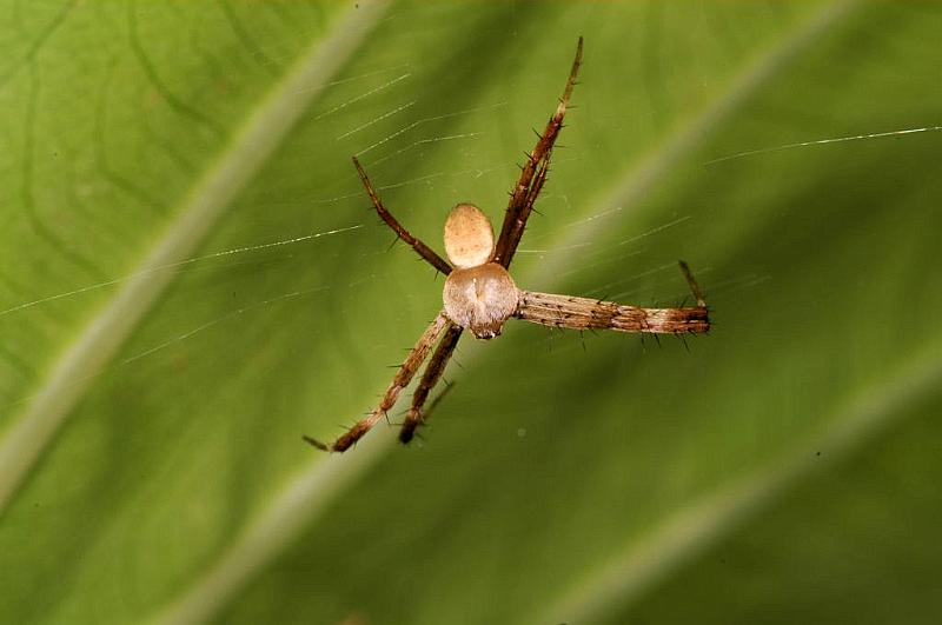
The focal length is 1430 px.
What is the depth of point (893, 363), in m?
0.048
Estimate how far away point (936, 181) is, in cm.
4.8
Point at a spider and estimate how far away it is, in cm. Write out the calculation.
Position in the image: (498, 292)
Endpoints: (304, 437), (685, 264)
Size in the image = sqrt((685 - 304)**2 + (437 - 264)**2) = 418 px
Real size ~ 1.6 cm
Distance = focal length * real size / size in the image = 1430 * 1.6 / 418 = 5.5 cm
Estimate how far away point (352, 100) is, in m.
0.046
